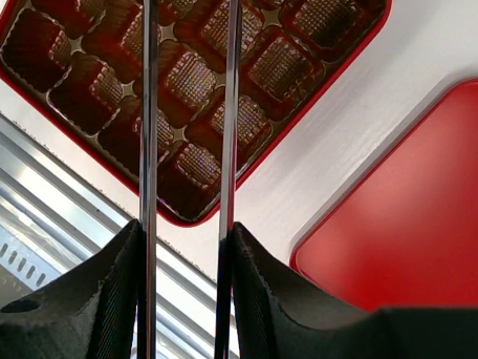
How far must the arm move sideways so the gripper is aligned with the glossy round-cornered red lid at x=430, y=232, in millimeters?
163 millimeters right.

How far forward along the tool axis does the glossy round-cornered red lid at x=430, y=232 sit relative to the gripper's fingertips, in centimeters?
Roughly 6.8 centimeters.

